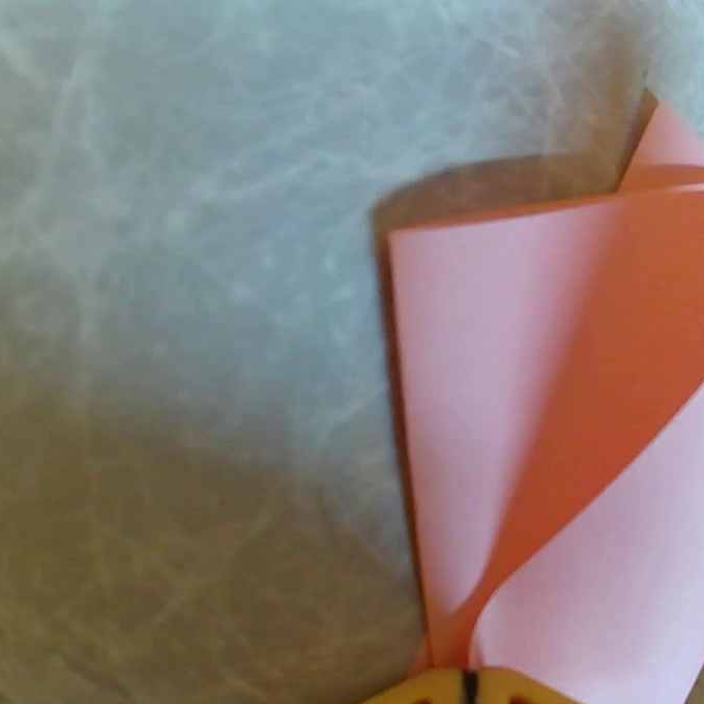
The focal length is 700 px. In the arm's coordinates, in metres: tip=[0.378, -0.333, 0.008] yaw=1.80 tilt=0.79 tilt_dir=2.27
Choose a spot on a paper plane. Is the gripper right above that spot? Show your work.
Paper plane: pixel (668, 530)
Going straight down, the gripper lands at: (410, 662)
Gap right in the image: about 0.033 m
Gap up in the image: about 0.017 m
Image right, in the arm's axes = (cos(yaw), sin(yaw)) = (cos(1.80), sin(1.80)) = (-0.227, 0.974)
Image up, in the arm's axes = (-sin(yaw), cos(yaw)) = (-0.974, -0.227)
Move = gap right * image right + gap up * image up = 0.033 * (-0.227, 0.974) + 0.017 * (-0.974, -0.227) = (-0.024, 0.028) m
Goal = tip + move = (0.378, -0.333) + (-0.024, 0.028) = (0.354, -0.305) m
Distance to move = sqrt((-0.024)^2 + 0.028^2) = 0.037 m
Lined up (within 0.02 m)? 0.037 >= 0.02, so no
